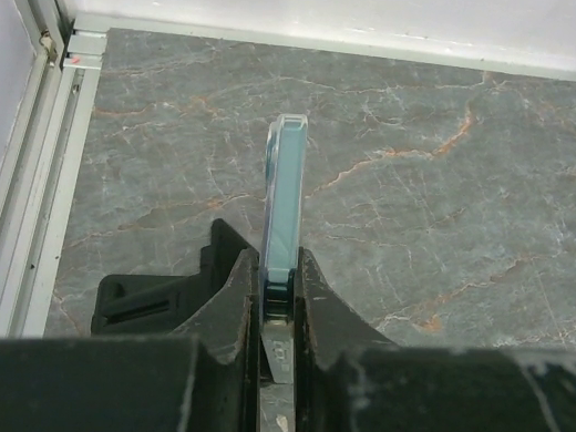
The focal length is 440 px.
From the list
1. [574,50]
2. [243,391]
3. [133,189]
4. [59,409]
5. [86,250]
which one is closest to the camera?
[59,409]

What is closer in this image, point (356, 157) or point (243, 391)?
point (243, 391)

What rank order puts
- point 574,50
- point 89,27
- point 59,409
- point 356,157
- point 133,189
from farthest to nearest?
point 574,50, point 89,27, point 356,157, point 133,189, point 59,409

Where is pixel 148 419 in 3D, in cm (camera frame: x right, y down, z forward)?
(-1.2, 1.7, 3.7)

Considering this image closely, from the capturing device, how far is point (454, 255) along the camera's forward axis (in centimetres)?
34.5

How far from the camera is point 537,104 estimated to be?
0.442m

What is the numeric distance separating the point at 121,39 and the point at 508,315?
15.67 inches

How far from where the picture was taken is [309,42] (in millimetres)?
425

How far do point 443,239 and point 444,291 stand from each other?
0.044 m

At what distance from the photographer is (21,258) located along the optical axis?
1.008ft

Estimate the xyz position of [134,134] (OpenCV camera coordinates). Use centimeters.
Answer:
(-12.2, -6.5, 34.2)

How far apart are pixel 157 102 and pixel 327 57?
169mm

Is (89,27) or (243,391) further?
(89,27)

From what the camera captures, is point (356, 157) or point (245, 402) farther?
point (356, 157)

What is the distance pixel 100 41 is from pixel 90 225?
0.188 meters

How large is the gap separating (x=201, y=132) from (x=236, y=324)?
11.34 inches

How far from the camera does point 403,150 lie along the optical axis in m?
0.383

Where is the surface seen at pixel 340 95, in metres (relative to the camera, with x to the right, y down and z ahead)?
(0.049, -0.111, 0.399)

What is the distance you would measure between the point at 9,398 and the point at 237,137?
336mm

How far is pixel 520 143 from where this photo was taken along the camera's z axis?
1.354 ft

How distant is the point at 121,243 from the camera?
302 mm

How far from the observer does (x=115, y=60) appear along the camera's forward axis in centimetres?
37.1

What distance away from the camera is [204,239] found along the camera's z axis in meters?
0.314
